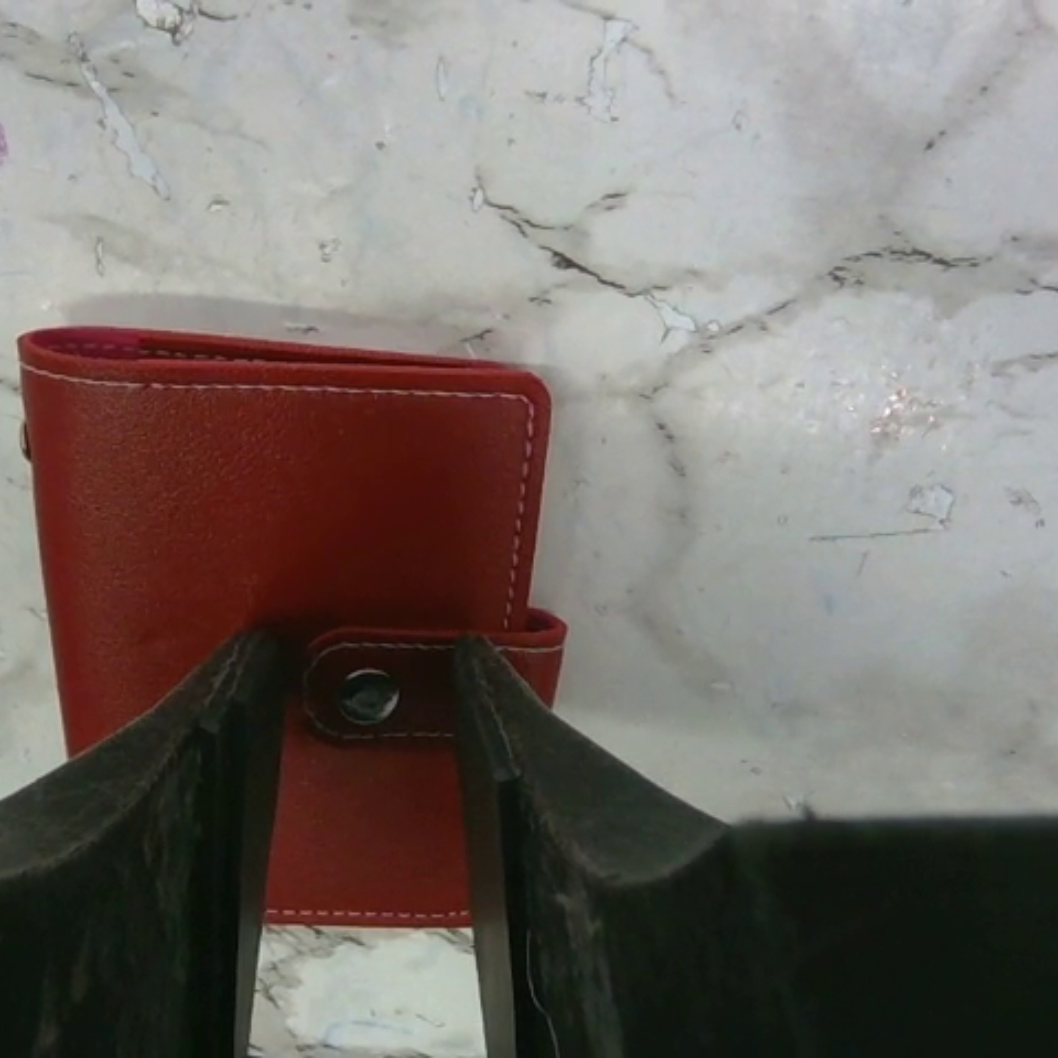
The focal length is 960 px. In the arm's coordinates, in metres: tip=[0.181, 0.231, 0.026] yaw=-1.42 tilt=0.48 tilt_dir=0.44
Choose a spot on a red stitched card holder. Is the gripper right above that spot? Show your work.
Red stitched card holder: pixel (292, 486)
Where the gripper would land: (364, 655)
Error right in the image ~ -0.011 m
Error up in the image ~ 0.027 m
Image right, in the arm's axes = (cos(yaw), sin(yaw)) = (cos(-1.42), sin(-1.42)) = (0.150, -0.989)
Image up, in the arm's axes = (-sin(yaw), cos(yaw)) = (0.989, 0.150)
Move = error right * image right + error up * image up = -0.011 * (0.150, -0.989) + 0.027 * (0.989, 0.150) = (0.025, 0.015) m
Goal = tip + move = (0.181, 0.231) + (0.025, 0.015) = (0.206, 0.246) m
Distance to move = sqrt(0.025**2 + 0.015**2) = 0.029 m
Lined up (within 0.02 m)? 0.029 >= 0.02, so no
